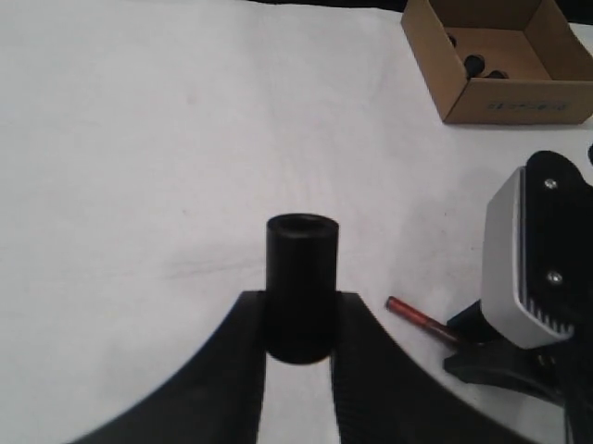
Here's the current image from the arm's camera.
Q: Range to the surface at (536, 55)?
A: 49.2 cm
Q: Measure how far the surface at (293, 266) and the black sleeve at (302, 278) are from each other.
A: 0.4 cm
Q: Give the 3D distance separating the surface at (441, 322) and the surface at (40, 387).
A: 23.6 cm
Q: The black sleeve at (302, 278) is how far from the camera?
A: 10.9 cm
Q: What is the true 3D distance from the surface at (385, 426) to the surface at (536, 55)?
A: 52.7 cm
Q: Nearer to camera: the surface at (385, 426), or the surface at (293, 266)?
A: the surface at (385, 426)
